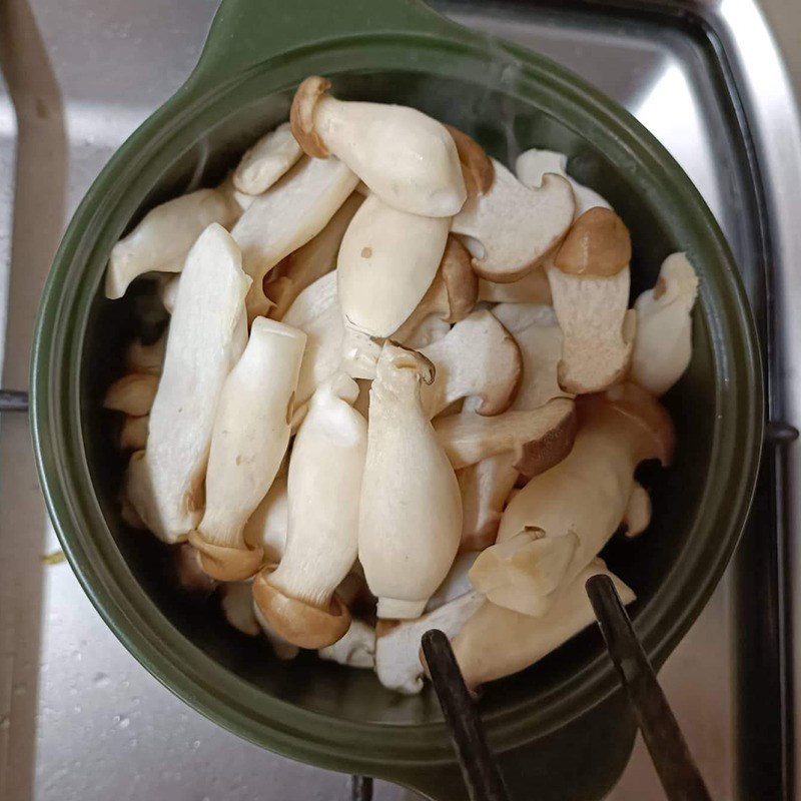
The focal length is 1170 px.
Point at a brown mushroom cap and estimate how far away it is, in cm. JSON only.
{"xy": [300, 615], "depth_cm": 31.6}
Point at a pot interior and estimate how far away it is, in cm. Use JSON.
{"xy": [621, 553], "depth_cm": 35.3}
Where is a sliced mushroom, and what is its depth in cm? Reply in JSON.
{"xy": [189, 387], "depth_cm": 32.9}
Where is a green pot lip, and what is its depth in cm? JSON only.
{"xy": [271, 710], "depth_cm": 30.4}
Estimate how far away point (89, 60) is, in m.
0.41
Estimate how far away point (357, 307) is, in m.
0.32
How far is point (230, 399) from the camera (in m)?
0.32
